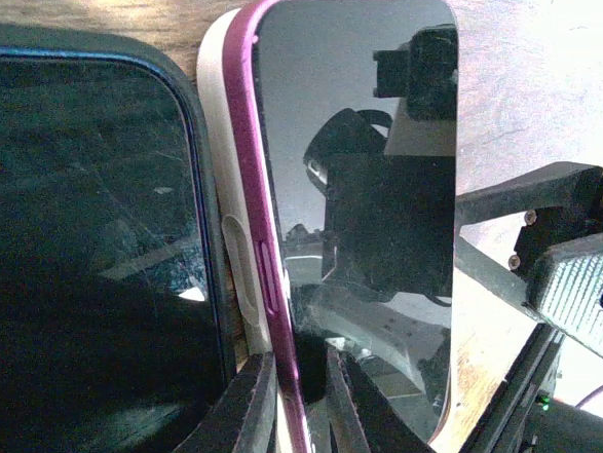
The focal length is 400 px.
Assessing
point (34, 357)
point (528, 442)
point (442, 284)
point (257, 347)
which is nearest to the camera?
point (34, 357)

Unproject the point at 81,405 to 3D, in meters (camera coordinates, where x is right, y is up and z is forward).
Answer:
(-0.039, -0.031, 0.070)

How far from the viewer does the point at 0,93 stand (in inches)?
2.15

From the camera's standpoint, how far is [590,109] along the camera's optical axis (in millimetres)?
382

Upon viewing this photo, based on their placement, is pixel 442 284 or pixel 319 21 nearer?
pixel 319 21

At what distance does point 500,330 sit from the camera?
28.3cm

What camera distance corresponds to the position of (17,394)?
0.204 feet

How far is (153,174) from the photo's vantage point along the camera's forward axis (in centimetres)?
7.1

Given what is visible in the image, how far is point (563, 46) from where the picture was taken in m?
0.275

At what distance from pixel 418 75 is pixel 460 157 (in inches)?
3.57

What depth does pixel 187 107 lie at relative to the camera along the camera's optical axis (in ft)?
0.243

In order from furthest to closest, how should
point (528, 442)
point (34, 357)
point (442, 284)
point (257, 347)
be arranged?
point (528, 442), point (442, 284), point (257, 347), point (34, 357)

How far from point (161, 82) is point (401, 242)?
70mm

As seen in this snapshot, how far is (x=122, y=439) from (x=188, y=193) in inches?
1.92

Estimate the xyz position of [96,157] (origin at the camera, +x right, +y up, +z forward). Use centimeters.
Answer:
(-3.3, 1.1, 6.5)

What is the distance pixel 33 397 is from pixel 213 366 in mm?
35

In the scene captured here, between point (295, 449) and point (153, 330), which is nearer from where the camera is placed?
point (153, 330)

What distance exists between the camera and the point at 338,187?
0.298 feet

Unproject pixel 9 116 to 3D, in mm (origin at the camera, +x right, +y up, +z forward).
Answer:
(-41, 15, 56)

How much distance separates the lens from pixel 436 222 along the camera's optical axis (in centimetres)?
11.7

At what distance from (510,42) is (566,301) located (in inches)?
6.25

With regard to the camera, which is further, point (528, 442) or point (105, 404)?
point (528, 442)

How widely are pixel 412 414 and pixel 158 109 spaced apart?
4.28 inches
